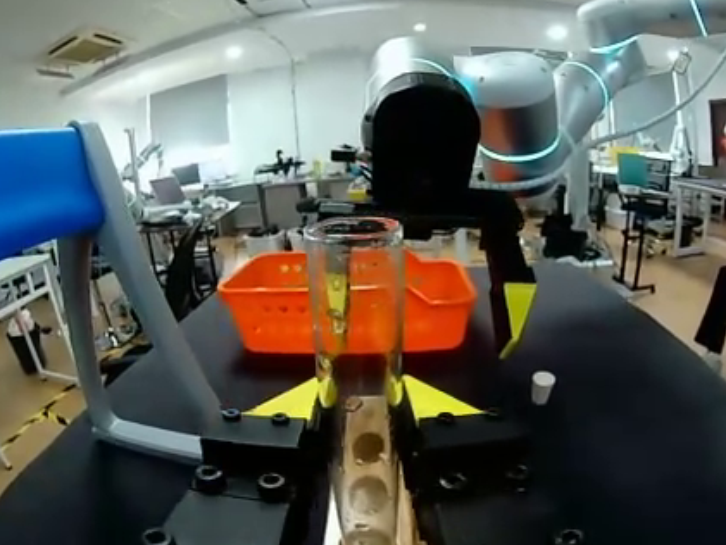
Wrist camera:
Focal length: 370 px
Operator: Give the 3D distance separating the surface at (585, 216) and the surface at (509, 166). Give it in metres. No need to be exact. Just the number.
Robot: 2.22
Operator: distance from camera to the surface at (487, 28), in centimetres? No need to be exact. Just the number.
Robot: 353
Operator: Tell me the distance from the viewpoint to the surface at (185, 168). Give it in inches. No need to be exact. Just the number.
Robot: 199
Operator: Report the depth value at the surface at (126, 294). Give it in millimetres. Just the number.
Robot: 203
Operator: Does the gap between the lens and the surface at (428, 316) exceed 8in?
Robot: yes
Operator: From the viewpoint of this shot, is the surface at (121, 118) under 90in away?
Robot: no
